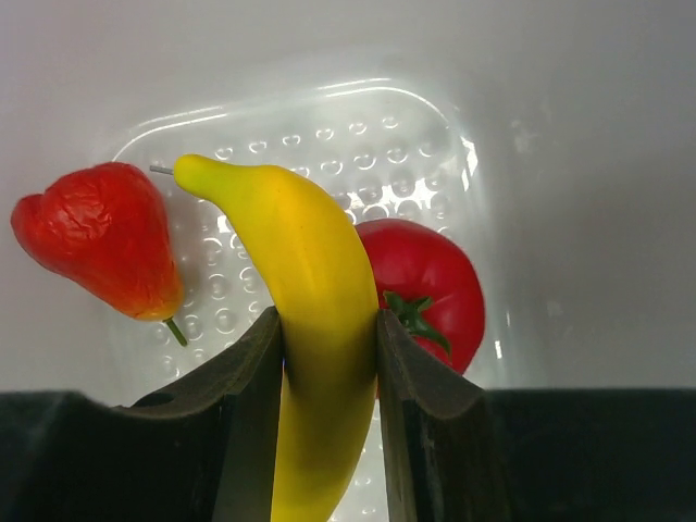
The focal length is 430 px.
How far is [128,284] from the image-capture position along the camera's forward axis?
18.9cm

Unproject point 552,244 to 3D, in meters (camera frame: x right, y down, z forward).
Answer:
(0.110, -0.011, 0.232)

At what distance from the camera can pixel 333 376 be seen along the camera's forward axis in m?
0.127

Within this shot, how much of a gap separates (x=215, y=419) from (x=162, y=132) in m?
0.192

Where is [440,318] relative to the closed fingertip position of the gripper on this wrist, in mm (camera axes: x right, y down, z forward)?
(43, 3, 28)

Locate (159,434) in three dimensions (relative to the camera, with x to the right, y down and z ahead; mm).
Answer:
(-23, 20, 50)

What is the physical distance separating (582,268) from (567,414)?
231mm

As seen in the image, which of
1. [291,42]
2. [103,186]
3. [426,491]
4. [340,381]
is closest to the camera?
[426,491]

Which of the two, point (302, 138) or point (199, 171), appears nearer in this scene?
point (199, 171)

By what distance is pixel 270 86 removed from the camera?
0.216 m

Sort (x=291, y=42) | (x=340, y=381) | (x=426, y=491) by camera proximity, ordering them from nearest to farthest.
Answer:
(x=426, y=491)
(x=340, y=381)
(x=291, y=42)

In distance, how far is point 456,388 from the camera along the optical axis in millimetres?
79

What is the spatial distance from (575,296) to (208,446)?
22.4 centimetres

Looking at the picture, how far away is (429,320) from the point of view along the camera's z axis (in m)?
0.177

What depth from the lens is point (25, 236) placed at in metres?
0.174

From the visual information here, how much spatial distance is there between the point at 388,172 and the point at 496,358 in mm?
119

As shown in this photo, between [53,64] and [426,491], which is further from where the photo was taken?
[53,64]

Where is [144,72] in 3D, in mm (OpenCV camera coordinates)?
(-108, -100, 221)

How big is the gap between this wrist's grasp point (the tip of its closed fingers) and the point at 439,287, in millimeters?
52

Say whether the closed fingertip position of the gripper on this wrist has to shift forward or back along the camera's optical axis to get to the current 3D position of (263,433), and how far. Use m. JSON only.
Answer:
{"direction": "back", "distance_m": 0.045}

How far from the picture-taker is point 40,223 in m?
0.171

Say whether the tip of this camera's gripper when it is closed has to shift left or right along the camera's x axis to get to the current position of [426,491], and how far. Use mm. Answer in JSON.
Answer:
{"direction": "right", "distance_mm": 17}

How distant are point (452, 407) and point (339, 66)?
0.190m

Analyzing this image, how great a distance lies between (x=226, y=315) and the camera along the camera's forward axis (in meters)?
0.227

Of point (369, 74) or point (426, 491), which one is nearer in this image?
point (426, 491)

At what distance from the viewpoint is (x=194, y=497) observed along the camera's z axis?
0.207 ft

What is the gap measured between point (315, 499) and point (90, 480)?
0.114m
